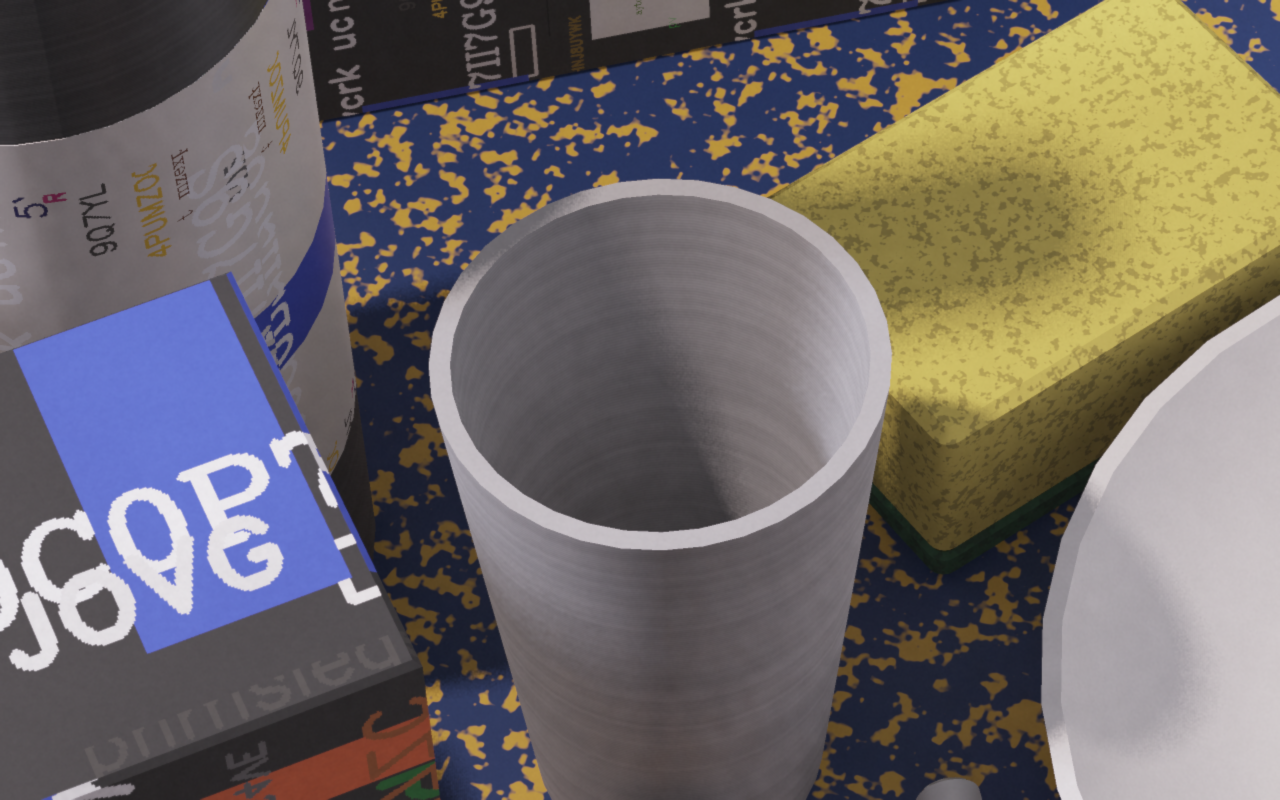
What's the difference between how far point x=1015, y=167 is and how far point x=197, y=83 is from the camera? Report lengths in meters. Format: JSON

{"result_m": 0.127}

What's the difference between how far the cup at x=666, y=425 is and how far point x=239, y=527 is from the camera? Report lengths in meters. Format: JSON

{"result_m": 0.205}

What's the difference between how far point x=797, y=440 is and how far point x=180, y=695 is from the camera? Report lengths in meters. Format: JSON

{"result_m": 0.207}

What's the difference between how far point x=380, y=381 is and how far point x=160, y=258 is from the camera? Report lengths in meters. Format: JSON

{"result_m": 0.134}

Say how far point x=1015, y=167 is from the cup at x=666, y=425. Report lengths in meters. Format: JSON

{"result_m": 0.084}

Please estimate how far point x=239, y=527 lies from point x=197, y=83. Report lengths in meters. Format: JSON

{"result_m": 0.135}

